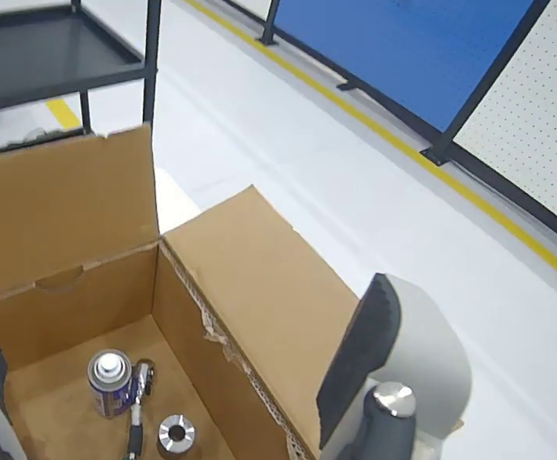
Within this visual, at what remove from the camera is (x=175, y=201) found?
661 mm

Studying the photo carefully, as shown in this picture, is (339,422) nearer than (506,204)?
Yes

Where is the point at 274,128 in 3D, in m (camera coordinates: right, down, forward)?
(-0.029, -0.537, 2.175)

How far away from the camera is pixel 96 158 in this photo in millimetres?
317

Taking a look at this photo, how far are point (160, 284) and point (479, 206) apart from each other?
208.1 centimetres

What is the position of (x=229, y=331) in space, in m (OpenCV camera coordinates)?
(-0.045, 0.097, 0.344)

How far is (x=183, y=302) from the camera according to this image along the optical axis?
393 millimetres

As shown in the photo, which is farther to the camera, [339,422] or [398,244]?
[398,244]

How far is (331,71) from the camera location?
2.862m

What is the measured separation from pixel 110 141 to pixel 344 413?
1.011ft

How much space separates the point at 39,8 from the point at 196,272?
33.16 inches

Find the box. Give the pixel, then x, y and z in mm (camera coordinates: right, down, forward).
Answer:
(49, 223), at (-206, -5, 310)

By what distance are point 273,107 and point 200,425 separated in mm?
2120

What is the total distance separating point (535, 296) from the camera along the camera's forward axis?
5.965 feet

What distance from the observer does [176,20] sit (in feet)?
9.583

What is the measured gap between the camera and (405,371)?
3.34 inches

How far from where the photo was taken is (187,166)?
1.748 meters

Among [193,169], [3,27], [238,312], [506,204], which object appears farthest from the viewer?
[506,204]
